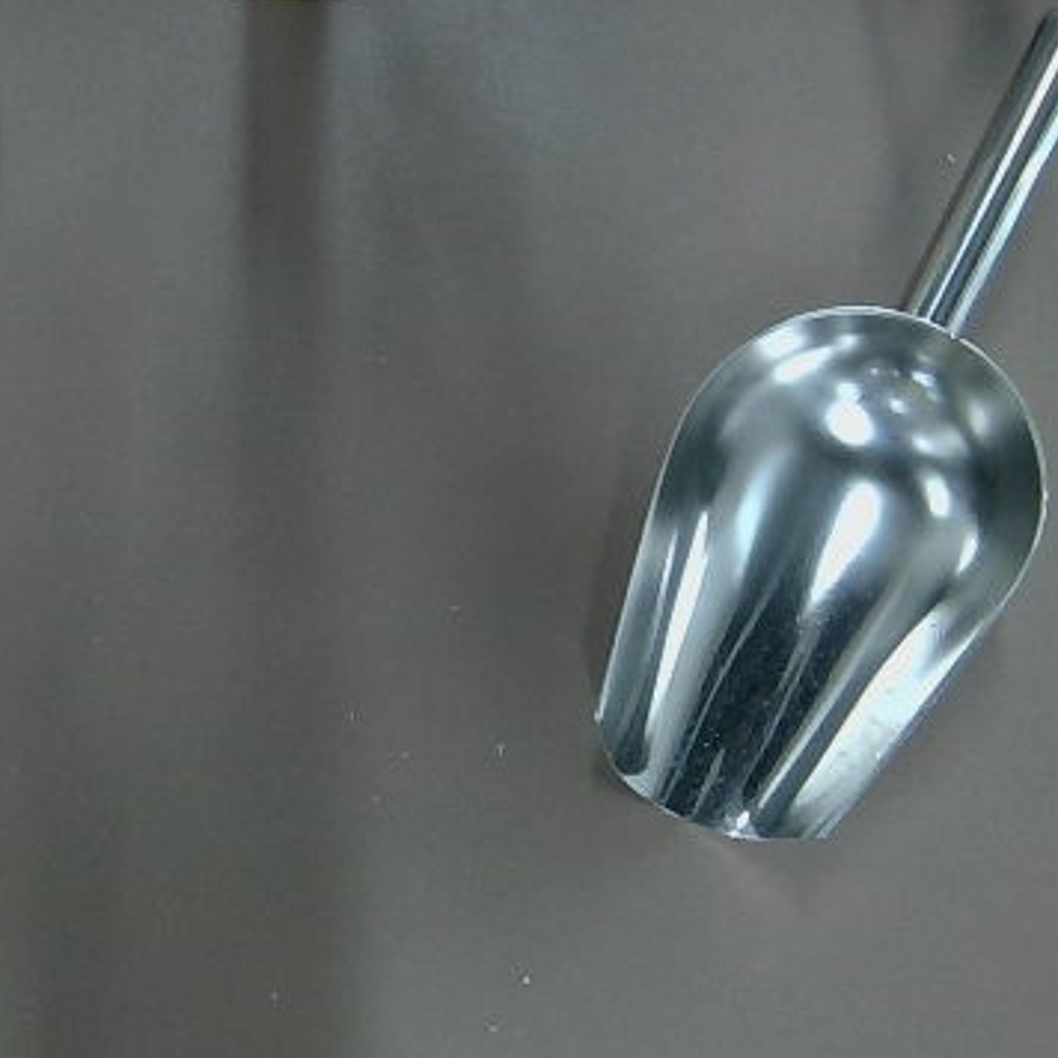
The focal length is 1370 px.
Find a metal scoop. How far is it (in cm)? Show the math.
Pixel: (848, 503)
Endpoints: (747, 346), (1045, 495)
Size in pixels = sqrt((1045 - 747)^2 + (495 - 346)^2) = 333 px
Actual size: about 8.5 cm
Distance = focal length * actual size / size in pixels = 1370 * 8.5 / 333 = 35.0 cm
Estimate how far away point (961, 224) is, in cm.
36.2
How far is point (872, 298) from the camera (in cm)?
41.1
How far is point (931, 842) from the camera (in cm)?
38.3
